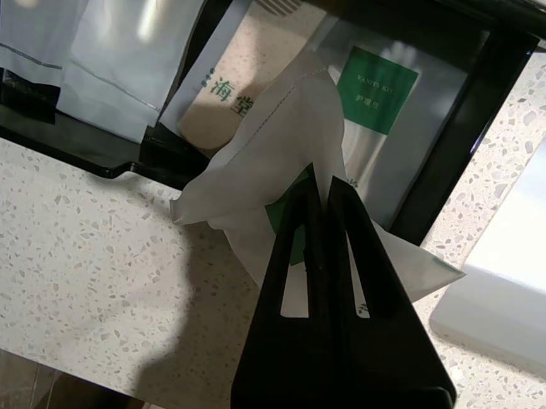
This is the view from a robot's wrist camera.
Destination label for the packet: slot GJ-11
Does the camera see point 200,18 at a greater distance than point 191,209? Yes.
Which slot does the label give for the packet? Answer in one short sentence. The packet should go to slot GJ-11.
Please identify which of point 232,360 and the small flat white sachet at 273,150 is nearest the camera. The small flat white sachet at 273,150.
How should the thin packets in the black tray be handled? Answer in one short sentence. Grip them gently by an edge so they don't tear.
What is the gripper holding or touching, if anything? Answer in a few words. A white packet with green on it
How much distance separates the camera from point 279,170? 13 cm.
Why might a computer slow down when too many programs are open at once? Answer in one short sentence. The programs compete for limited memory and processor time.
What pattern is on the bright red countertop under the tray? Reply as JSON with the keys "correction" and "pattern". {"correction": "The countertop is not bright red; it is a pale off-white.", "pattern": "speckled"}
